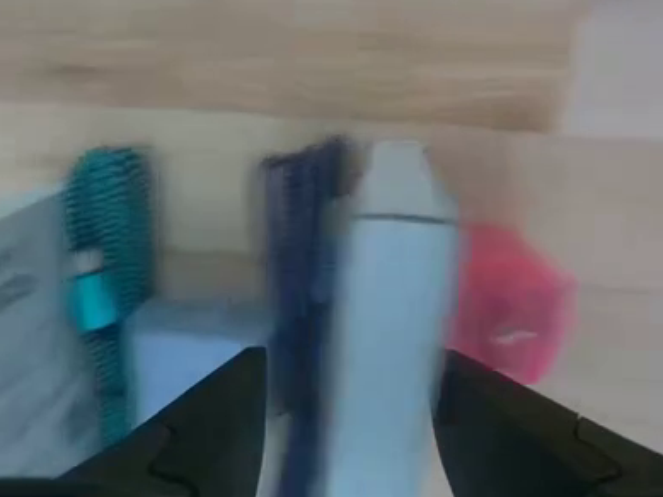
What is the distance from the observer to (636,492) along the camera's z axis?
0.056 metres

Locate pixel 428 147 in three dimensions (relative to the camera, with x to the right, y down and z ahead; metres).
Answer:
(0.028, -0.029, 0.163)

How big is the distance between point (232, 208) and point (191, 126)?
1.08 inches

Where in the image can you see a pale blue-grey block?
(384, 363)

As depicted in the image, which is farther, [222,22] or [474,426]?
[222,22]

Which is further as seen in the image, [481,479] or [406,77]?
[406,77]

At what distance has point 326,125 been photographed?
162 millimetres

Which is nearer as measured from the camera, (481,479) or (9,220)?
(481,479)

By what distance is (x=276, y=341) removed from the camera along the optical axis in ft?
0.542

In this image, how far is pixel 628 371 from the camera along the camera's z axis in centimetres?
18.2

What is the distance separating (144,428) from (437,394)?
5.3 cm

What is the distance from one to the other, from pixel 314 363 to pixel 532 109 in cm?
9.5

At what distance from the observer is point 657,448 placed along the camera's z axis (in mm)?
190

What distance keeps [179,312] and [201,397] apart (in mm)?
94

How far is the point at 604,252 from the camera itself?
0.170m

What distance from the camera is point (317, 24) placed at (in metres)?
0.154

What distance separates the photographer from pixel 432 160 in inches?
6.45

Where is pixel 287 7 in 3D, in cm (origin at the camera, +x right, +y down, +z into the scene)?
(-1.2, -6.6, 15.3)
